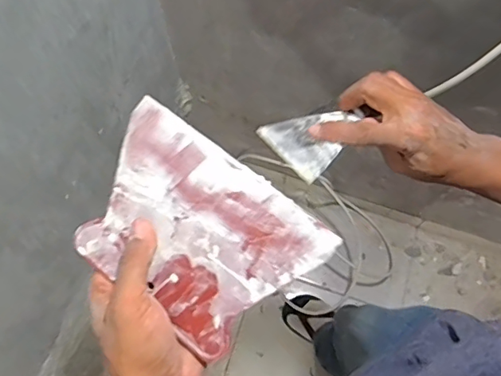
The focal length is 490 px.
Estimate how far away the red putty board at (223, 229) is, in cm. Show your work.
Endpoints: (133, 109), (326, 262)
Actual size ≈ 17.6 cm
Apparent size = √((326 - 133)² + (262 - 109)²) = 246 px
Distance = focal length · actual size / apparent size = 490 · 17.6 / 246 = 35.1 cm
